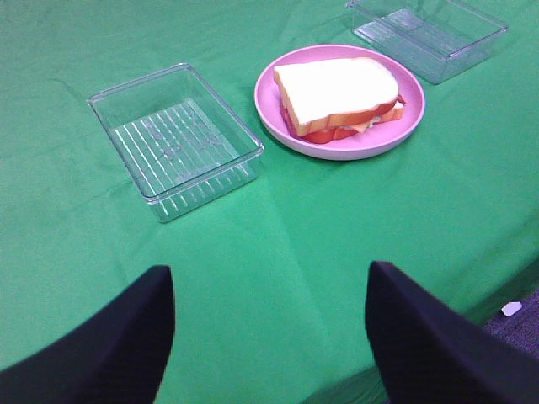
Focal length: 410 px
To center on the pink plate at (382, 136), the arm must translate right.
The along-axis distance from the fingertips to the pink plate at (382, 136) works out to 15.3 inches.
